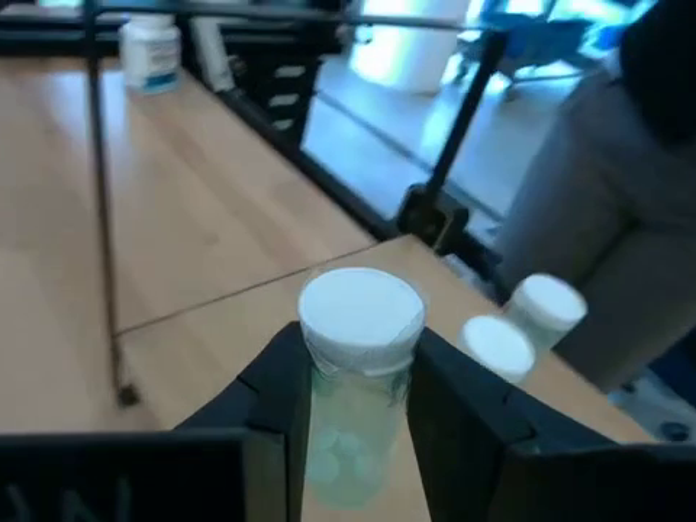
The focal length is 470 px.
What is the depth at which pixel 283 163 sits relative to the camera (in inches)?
17.76

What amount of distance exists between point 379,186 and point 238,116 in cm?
179.2

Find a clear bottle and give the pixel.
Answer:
(354, 380)

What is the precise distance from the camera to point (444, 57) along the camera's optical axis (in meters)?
3.444

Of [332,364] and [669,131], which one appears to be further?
[669,131]

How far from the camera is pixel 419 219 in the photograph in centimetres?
36.5

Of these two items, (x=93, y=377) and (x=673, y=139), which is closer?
(x=93, y=377)

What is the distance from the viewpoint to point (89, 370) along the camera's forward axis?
23.4 cm

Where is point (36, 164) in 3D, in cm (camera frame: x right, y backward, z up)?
(-24.2, -35.0, 7.5)

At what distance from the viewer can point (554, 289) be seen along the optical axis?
0.207 m

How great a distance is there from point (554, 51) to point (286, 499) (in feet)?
13.560

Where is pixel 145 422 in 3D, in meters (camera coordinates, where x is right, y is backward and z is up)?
(-0.099, -0.221, -0.079)

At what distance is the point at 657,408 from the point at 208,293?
4.747 feet

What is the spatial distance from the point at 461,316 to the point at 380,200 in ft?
6.321

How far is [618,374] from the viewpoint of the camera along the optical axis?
792 millimetres

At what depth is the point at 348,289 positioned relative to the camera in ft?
0.333

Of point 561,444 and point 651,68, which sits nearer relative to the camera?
point 561,444

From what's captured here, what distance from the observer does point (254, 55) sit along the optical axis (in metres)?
0.660
